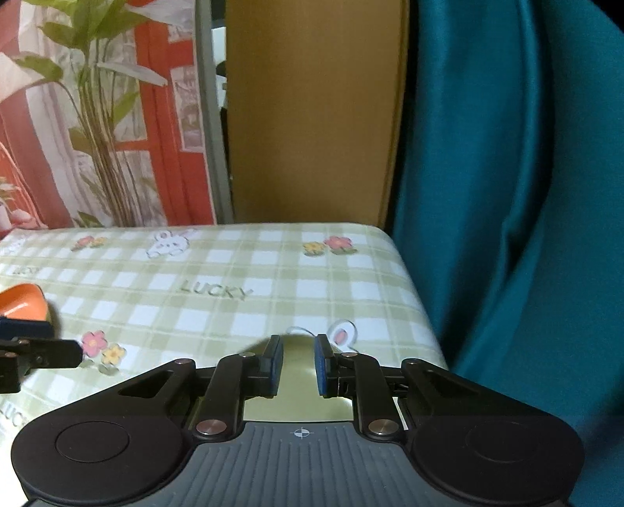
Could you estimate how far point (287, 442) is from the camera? About 5 cm
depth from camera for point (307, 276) About 37 cm
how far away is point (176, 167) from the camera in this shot About 46 cm
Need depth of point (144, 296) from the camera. About 33 cm
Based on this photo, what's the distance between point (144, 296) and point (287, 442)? About 35 cm
